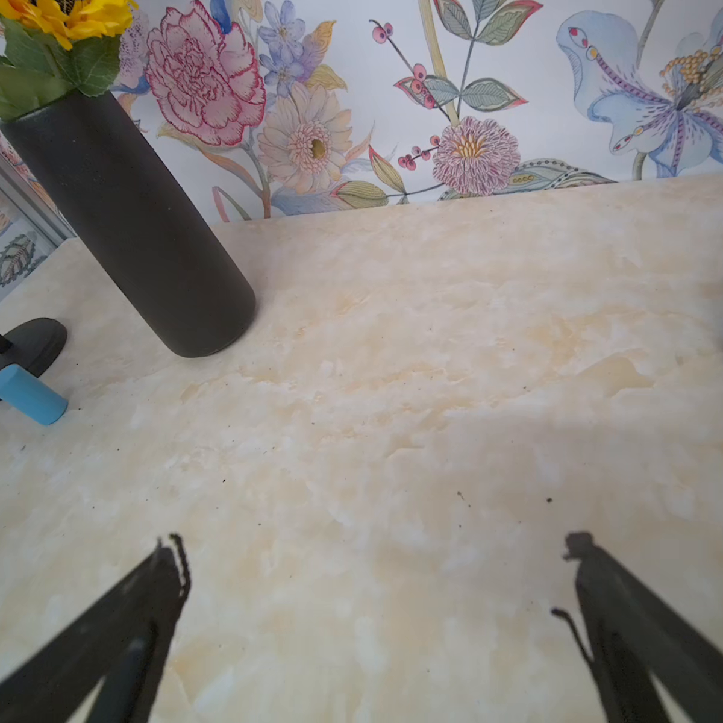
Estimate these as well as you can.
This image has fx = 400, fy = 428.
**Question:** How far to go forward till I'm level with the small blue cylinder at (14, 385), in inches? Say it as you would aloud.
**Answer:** Ten inches

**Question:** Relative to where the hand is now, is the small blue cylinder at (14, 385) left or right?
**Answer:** Left

